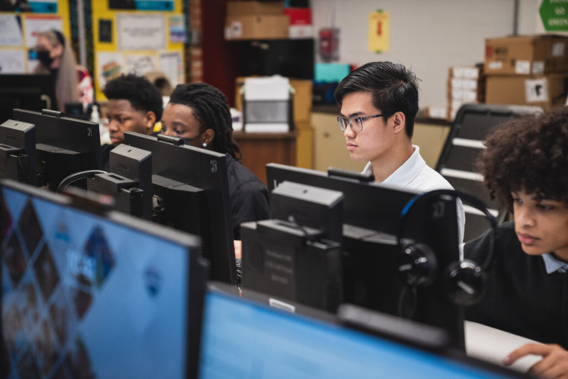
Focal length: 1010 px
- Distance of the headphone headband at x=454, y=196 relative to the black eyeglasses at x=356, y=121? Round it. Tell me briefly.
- That's roughly 1.0 m.
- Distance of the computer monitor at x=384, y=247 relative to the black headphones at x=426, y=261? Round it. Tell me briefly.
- That's roughly 0.1 m.
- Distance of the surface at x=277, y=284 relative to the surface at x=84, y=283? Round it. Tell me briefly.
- That's roughly 0.4 m.
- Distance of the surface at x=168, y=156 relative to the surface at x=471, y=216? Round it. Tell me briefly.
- That's roughly 1.8 m.
